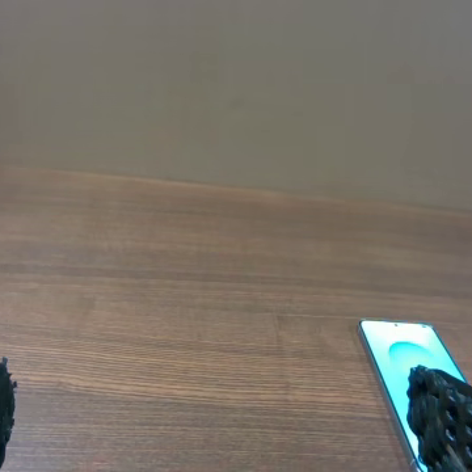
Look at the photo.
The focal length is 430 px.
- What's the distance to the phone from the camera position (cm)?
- about 36.2 centimeters
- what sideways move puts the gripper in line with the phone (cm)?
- 15.8 centimeters right
